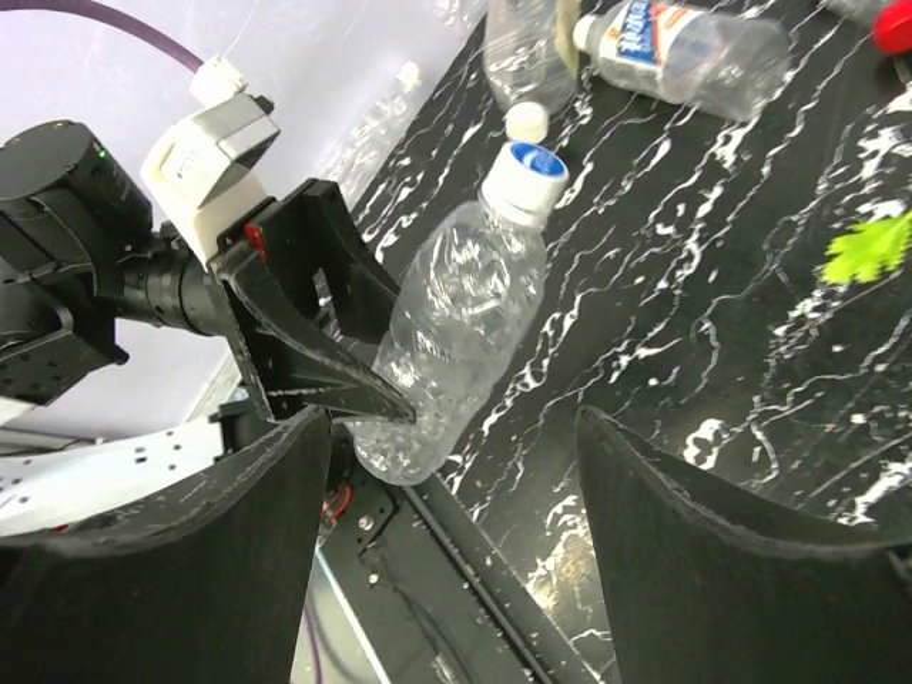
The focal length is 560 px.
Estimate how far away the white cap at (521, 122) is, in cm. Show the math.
Actual span ≈ 4.0 cm
Endpoints: (506, 122), (547, 122)
Span in pixels = 547 - 506 = 41 px
Depth = focal length · actual span / span in pixels = 560 · 4.0 / 41 = 54.6 cm
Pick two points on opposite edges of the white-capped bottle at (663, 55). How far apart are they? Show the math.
Actual span ≈ 19.4 cm
Endpoints: (574, 40), (785, 76)
Span in pixels = √((785 - 574)² + (76 - 40)²) = 214 px
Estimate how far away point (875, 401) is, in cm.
35.3
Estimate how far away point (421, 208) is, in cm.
66.7
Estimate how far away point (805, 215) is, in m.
0.409
